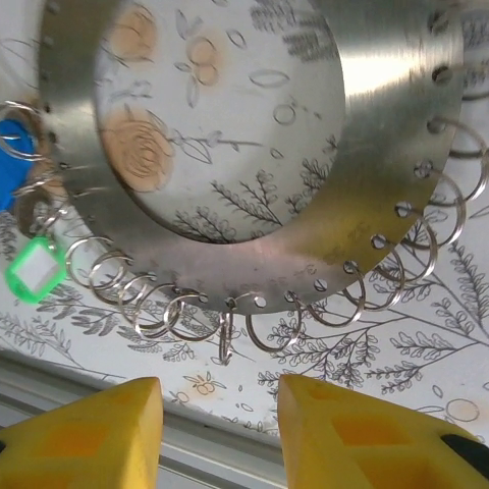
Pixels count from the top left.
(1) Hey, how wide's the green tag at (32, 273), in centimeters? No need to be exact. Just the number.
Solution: 2
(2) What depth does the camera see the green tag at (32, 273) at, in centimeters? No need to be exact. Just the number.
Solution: 19
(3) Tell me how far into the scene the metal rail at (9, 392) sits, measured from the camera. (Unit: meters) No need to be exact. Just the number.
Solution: 0.24
